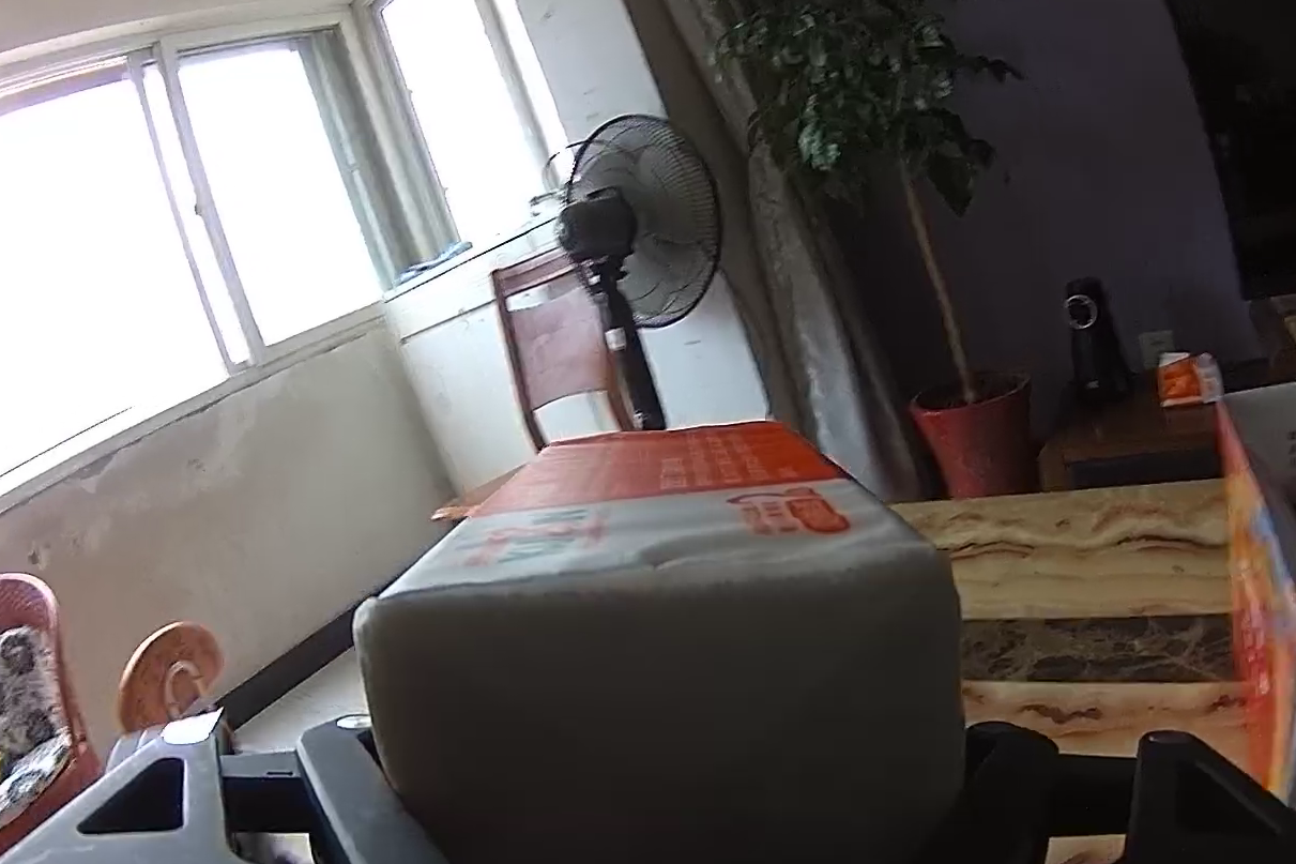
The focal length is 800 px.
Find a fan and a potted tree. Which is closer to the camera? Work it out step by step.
Fan: at (640, 218), depth ~ 152.3 cm
Potted tree: at (831, 1), depth ~ 123.0 cm
Comparison: 123.0 < 152.3
Closer: potted tree
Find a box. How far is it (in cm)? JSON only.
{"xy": [676, 673], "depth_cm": 7.6}
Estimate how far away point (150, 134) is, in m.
2.06
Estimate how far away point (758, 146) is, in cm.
156.9
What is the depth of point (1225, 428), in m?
0.49
